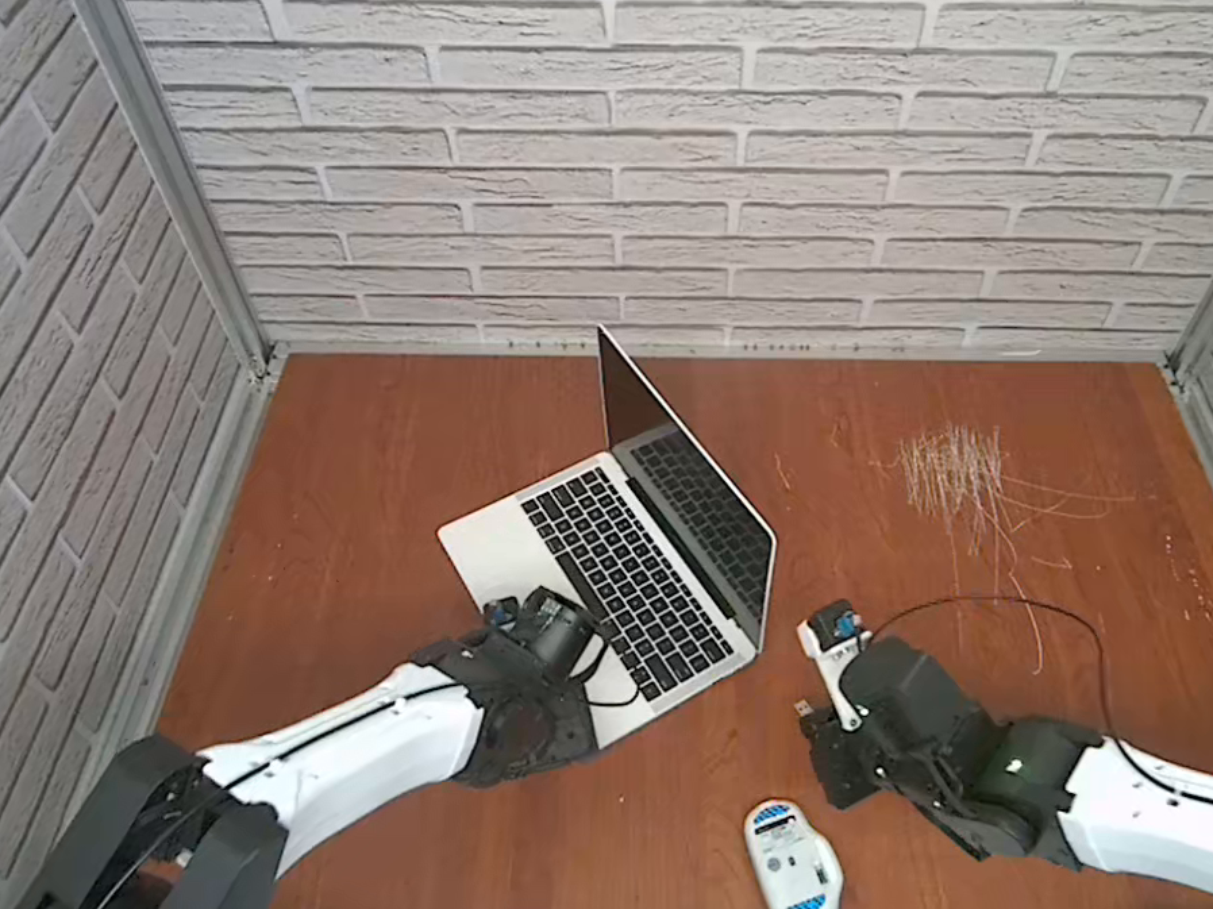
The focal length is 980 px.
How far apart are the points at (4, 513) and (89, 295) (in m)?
0.232
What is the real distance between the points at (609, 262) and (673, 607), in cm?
42.9
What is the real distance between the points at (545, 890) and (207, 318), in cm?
77.3
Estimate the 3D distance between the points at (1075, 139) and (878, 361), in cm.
34.3
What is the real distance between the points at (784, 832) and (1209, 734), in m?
0.433
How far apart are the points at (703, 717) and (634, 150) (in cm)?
59.5
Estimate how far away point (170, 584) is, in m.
1.075
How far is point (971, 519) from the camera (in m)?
1.078
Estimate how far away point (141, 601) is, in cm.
103.1
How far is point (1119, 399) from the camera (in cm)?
120.2
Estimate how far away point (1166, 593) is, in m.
1.028
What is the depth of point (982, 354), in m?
1.278
